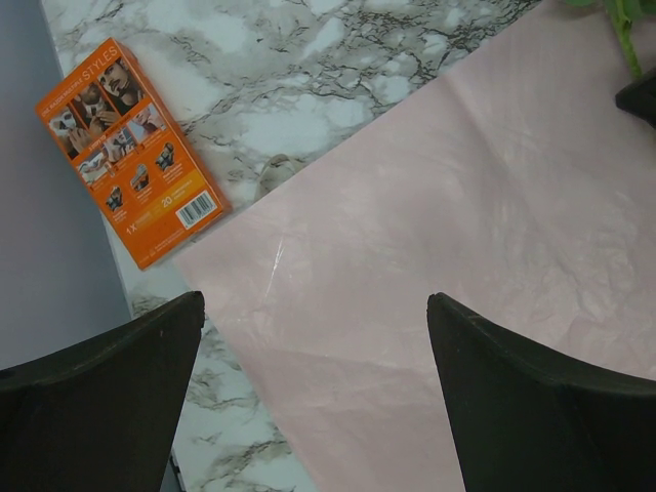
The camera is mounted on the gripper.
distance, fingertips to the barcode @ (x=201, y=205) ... 22.4 cm.
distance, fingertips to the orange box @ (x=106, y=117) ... 30.1 cm.
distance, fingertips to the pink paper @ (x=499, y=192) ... 23.4 cm.
